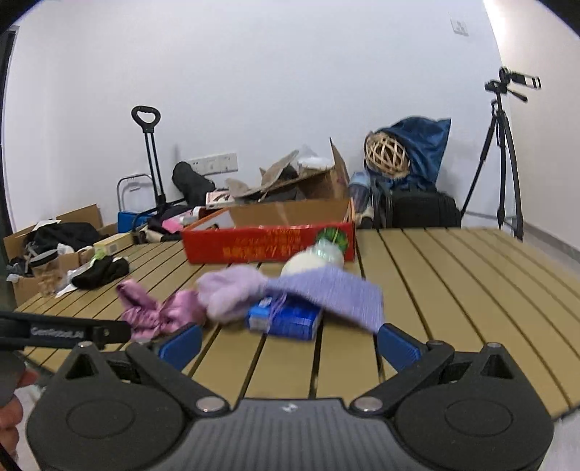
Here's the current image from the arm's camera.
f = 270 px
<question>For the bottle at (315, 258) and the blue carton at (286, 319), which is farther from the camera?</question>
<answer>bottle</answer>
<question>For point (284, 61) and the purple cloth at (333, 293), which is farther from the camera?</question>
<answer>point (284, 61)</answer>
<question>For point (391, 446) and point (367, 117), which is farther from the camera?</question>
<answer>point (367, 117)</answer>
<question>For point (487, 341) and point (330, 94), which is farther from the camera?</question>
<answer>point (330, 94)</answer>
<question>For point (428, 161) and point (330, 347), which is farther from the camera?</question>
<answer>point (428, 161)</answer>
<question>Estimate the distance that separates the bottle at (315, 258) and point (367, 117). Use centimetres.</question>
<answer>96.4</answer>
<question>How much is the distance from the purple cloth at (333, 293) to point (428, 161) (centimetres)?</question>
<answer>84.1</answer>
